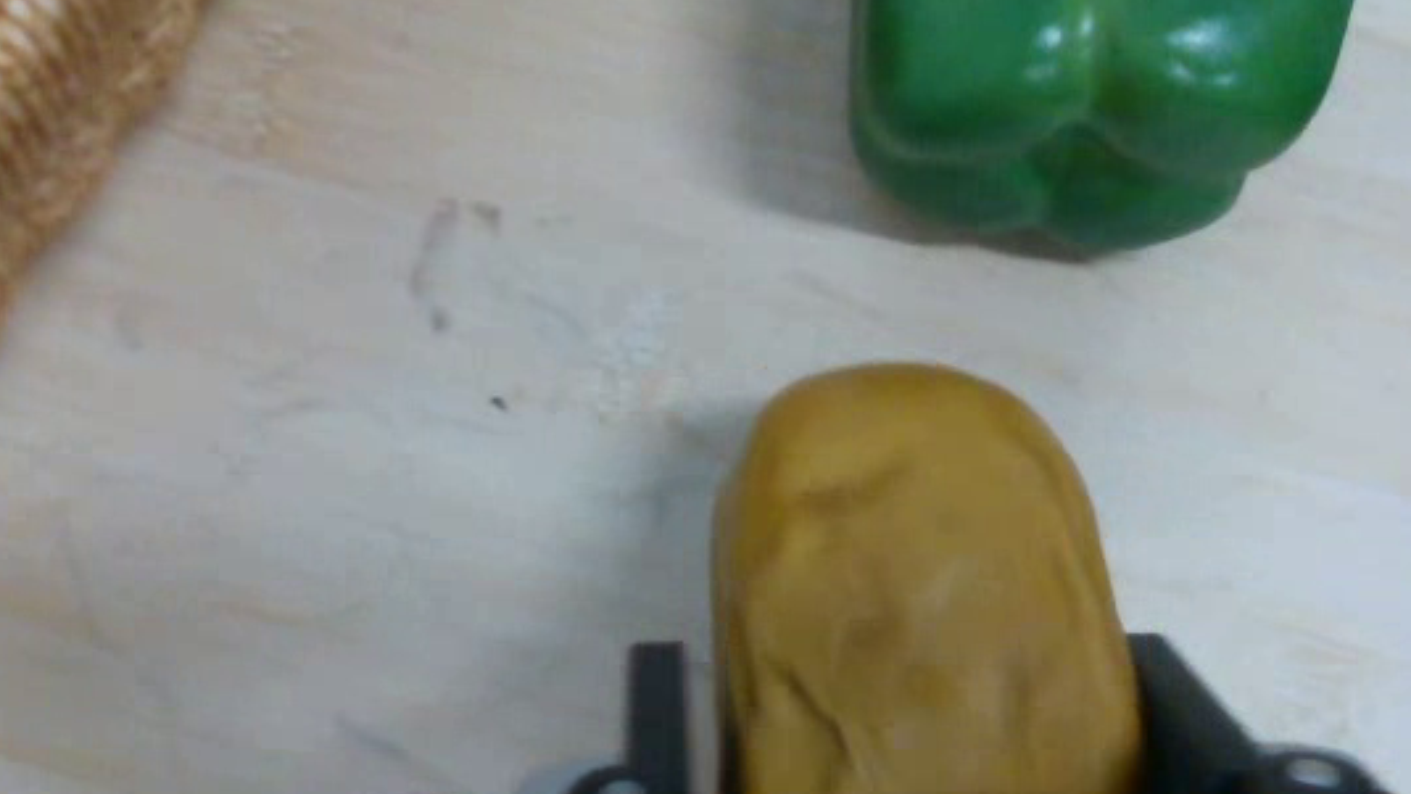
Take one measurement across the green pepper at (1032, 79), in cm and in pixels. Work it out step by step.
True span ≈ 6.0 cm
Edge pixels: (853, 79), (1330, 79)
Apparent span = 1330 - 853 = 477 px
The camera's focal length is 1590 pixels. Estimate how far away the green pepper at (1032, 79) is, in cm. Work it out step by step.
Depth = focal length * true span / apparent span = 1590 * 6.0 / 477 = 20.0 cm
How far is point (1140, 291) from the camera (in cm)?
24.7
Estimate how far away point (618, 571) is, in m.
0.237
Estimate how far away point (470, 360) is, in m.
0.243
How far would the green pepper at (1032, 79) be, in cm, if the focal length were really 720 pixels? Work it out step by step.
Depth = focal length * true span / apparent span = 720 * 6.0 / 477 = 9.1 cm
